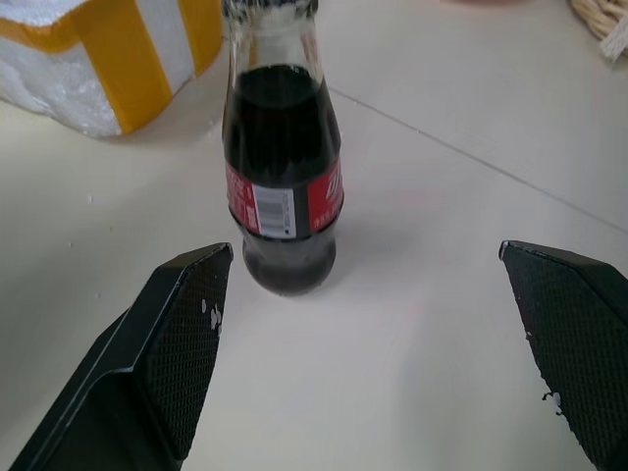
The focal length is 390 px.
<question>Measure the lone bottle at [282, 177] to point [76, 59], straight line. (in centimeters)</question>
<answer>17.0 cm</answer>
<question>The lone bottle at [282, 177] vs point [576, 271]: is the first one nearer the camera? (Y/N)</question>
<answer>N</answer>
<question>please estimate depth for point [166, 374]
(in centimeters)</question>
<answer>6.3 cm</answer>
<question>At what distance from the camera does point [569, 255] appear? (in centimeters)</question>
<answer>8.2 cm</answer>
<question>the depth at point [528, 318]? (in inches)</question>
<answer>3.5 in</answer>
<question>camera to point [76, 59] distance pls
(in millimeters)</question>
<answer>230 mm</answer>
